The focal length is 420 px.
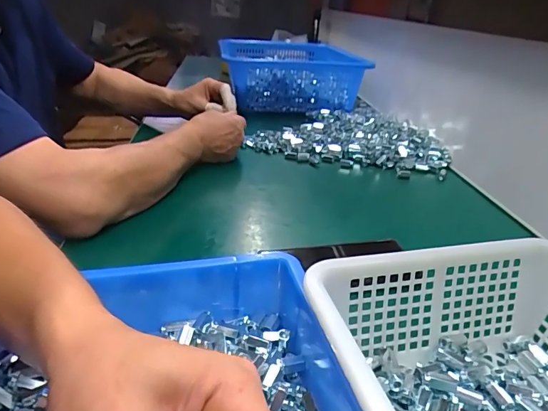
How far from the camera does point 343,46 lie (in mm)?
1437

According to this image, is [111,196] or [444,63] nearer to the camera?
[111,196]

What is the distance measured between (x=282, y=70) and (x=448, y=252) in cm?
72.2

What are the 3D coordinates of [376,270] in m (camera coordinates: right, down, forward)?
(0.075, 0.048, 0.308)

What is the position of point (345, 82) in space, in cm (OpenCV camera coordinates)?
(16.7, -28.8, 98.5)

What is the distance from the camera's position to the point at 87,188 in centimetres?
45.0

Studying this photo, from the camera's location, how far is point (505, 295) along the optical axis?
34.8cm

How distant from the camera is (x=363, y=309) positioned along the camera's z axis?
1.038ft

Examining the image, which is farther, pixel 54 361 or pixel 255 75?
pixel 255 75

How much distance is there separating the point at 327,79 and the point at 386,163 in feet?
1.237

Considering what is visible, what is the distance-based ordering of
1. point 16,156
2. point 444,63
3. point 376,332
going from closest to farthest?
point 376,332 → point 16,156 → point 444,63

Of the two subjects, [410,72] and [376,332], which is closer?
[376,332]

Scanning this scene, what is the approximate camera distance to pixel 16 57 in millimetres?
610

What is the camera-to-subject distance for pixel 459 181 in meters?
0.660

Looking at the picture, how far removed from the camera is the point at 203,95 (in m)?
0.787

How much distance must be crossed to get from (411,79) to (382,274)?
29.95 inches

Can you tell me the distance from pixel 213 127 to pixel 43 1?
361mm

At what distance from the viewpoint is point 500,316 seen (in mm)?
351

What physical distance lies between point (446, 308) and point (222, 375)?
233 millimetres

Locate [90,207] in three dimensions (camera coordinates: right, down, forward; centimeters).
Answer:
(-19.7, 0.2, 45.5)

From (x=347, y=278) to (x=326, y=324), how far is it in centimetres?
6.2

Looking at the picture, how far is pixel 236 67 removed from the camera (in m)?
0.969

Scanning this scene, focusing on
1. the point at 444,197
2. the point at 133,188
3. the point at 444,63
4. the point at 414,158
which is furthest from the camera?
the point at 444,63
